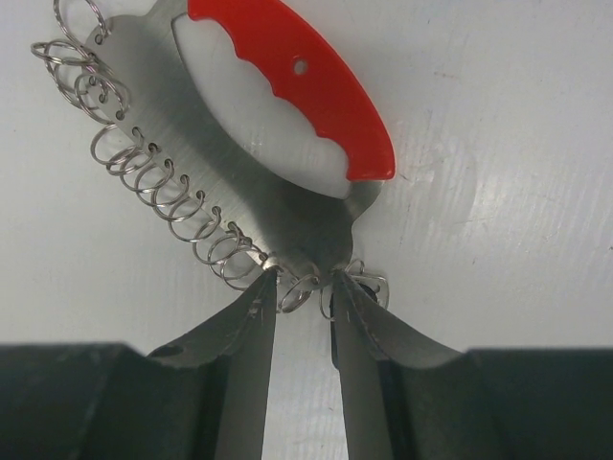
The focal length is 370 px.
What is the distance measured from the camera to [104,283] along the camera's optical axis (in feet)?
0.619

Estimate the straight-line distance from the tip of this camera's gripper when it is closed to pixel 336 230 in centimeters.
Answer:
3.1

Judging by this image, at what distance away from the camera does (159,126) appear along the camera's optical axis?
0.552ft

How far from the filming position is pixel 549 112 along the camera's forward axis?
0.489 feet

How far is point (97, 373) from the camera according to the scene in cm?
3.2

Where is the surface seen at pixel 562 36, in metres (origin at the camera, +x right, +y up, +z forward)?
(0.099, 0.076, 0.143)

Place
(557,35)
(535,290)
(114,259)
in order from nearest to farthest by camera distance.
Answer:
(557,35) → (535,290) → (114,259)

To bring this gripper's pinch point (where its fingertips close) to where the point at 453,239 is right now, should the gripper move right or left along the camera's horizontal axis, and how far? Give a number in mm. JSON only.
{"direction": "right", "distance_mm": 66}

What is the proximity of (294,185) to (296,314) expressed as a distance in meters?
0.062

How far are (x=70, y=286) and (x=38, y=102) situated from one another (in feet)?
0.296

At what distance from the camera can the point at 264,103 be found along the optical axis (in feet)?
0.528

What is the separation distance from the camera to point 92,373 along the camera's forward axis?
3.2 centimetres

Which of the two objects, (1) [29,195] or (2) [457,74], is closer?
(2) [457,74]

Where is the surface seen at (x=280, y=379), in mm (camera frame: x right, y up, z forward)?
(-14, -73, 189)

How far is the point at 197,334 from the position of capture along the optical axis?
8.4cm

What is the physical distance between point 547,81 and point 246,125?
4.87 inches

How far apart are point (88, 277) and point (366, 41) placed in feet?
0.567

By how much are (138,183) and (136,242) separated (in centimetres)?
2.9

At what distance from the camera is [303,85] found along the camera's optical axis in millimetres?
156

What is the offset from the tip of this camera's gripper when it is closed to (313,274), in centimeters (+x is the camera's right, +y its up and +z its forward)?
(0.4, -0.1, 2.4)

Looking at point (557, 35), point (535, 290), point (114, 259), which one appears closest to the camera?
point (557, 35)

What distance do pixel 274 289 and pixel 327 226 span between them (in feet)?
0.165

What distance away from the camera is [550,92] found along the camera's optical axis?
148 millimetres

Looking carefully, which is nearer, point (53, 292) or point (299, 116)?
point (299, 116)

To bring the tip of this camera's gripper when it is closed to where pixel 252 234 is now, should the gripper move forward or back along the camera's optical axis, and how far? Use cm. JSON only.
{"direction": "forward", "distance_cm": 2.5}

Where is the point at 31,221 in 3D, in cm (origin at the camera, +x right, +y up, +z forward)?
(-13.9, 0.7, 18.6)
